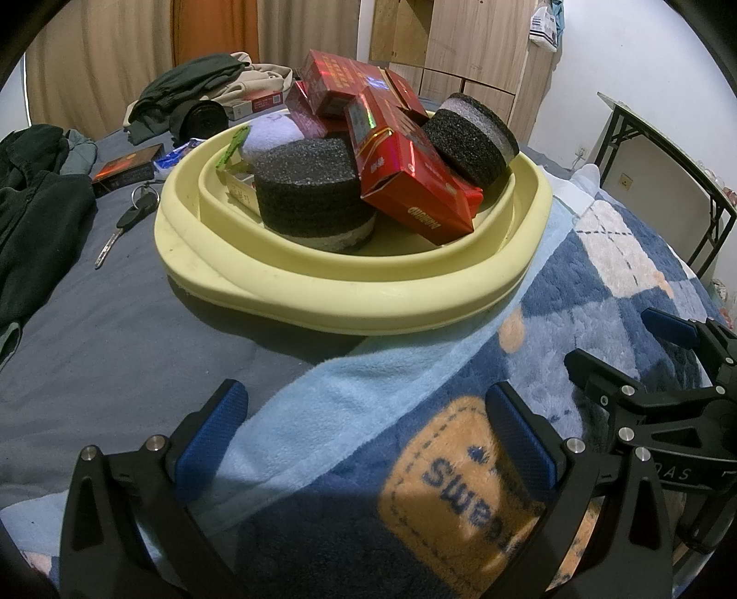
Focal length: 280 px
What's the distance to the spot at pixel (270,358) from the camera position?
0.11 m.
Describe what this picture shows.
Pale yellow nested basins holding red boxes and round black-and-grey sponge-like pieces sit on a bed with grey bedding and a blue patterned blanket, with clothes and a key to the left and black gripper parts in the foreground.
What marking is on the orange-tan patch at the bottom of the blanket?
Dark lettering and a dashed stitch-like outline
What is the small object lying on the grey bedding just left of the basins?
It is a key with a black head on a metal ring.
